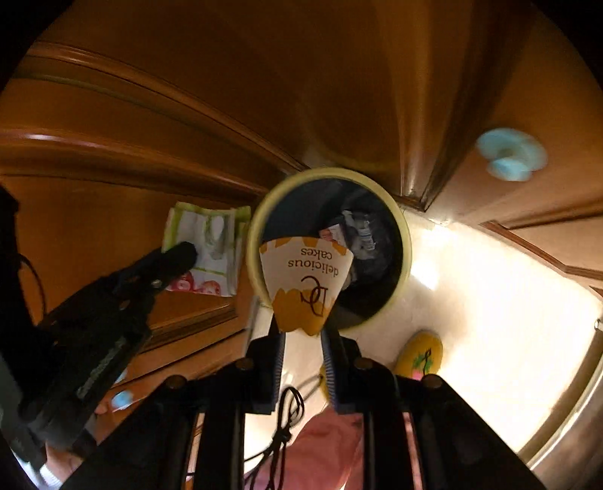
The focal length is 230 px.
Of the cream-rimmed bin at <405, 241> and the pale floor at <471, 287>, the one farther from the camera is the pale floor.
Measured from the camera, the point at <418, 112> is 9.8 cm away.
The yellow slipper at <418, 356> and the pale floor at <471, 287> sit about 19.9 cm from each other.
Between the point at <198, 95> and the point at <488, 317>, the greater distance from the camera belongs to the point at <488, 317>.
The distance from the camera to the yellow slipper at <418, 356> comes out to 44.3 cm.
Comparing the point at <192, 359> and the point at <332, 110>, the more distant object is the point at <192, 359>.
